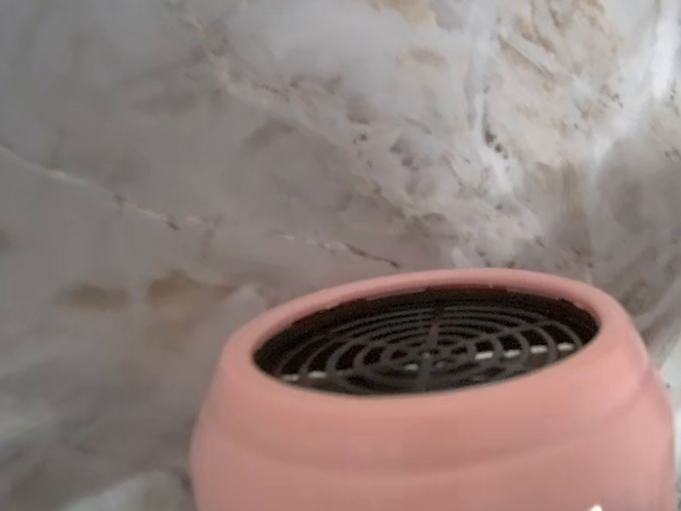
Q1. What distance separates the spot at [426, 189] from the spot at [187, 453]? Measure in meters. No need to be exact.
A1. 0.07

Q2. Estimate how far the spot at [383, 113] lies from the spot at [33, 413] in the physical scene. Measure in meters. No need to be exact.
A2. 0.08

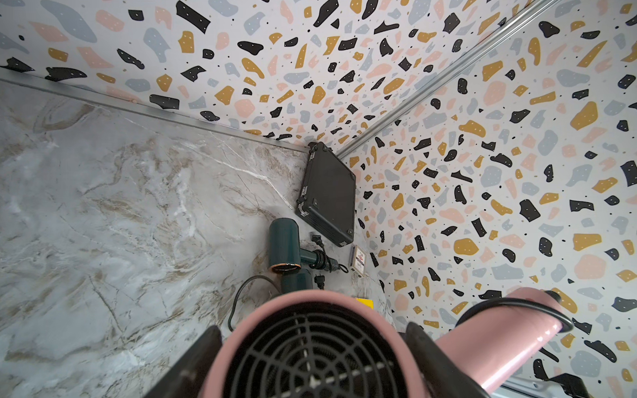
Q3. What distance separates the spot at [426, 176] from the spot at [206, 361]? Measure in meters. No need to be exact.
A3. 0.85

Q4. Estimate how far the spot at [335, 372] lies from the spot at [356, 251] in the physical scene. Measure in meters. No need to be exact.
A4. 0.73

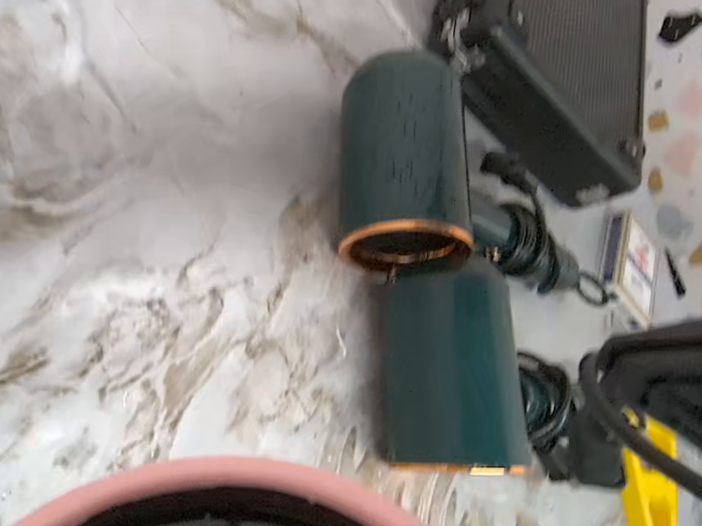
Q5. What distance separates the spot at [313, 170] from the spot at [433, 368]? Measure in meters. No need to be exact.
A5. 0.13

Q6. Estimate how far the spot at [27, 384] lies from the spot at [622, 270] in the physical scene. Measure in meters. No need to be exact.
A6. 0.53

